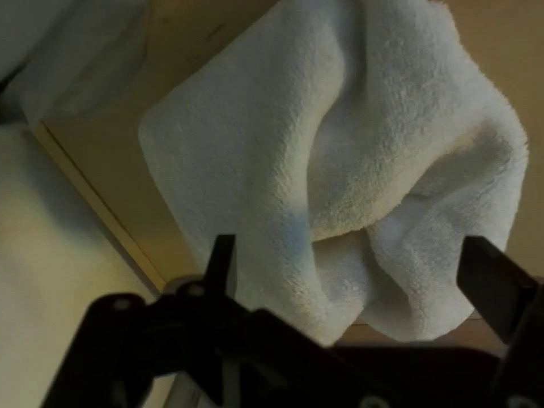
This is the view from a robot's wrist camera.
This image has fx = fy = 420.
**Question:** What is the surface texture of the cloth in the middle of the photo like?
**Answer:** It looks soft and fuzzy, like terry cloth.

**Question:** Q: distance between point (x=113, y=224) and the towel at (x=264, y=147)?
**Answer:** 25.7 cm

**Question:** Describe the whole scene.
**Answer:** A pale, crumpled towel lies on a tan surface, seen from above. Dark gripper parts reach in along the bottom of the view, and some pale material is visible at the left. The lighting is dim.

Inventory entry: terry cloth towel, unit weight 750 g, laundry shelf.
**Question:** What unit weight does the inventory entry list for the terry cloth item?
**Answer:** 750 g

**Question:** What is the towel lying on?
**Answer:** The towel is lying on a flat tan surface.

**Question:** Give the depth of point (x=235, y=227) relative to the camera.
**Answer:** 23.2 cm

